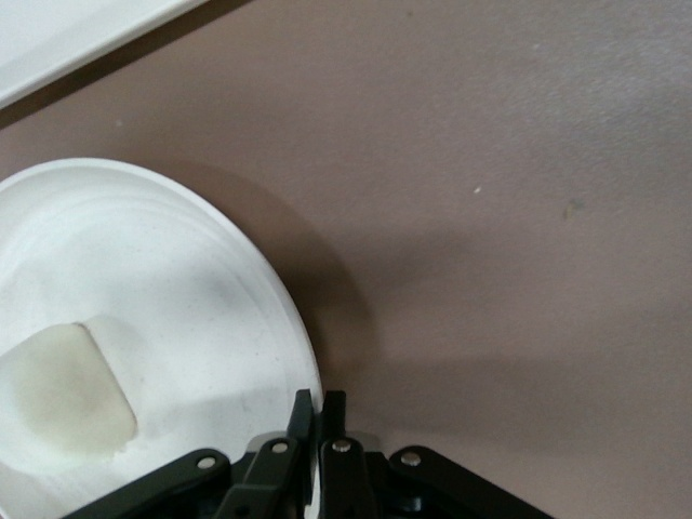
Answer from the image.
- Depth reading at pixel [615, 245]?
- Roughly 13.4 cm
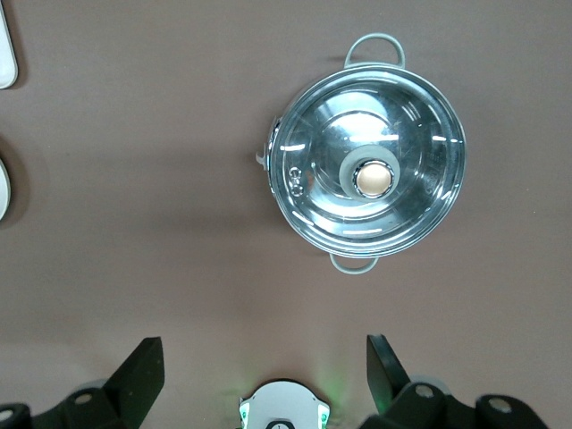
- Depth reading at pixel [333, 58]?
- Roughly 50.7 cm
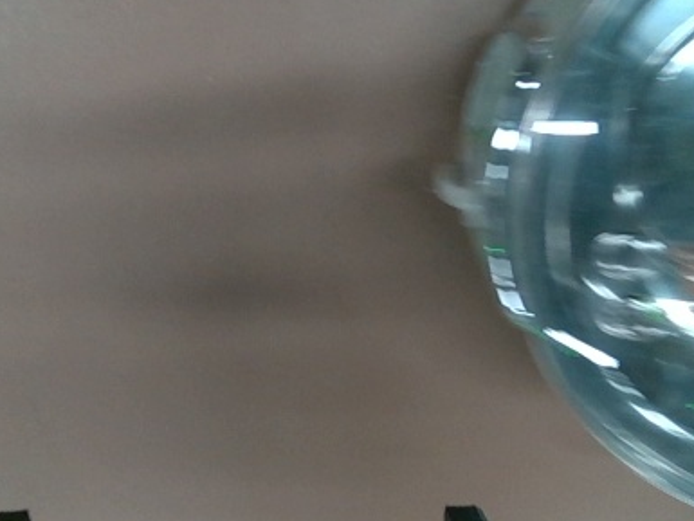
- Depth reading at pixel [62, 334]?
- Roughly 43.5 cm
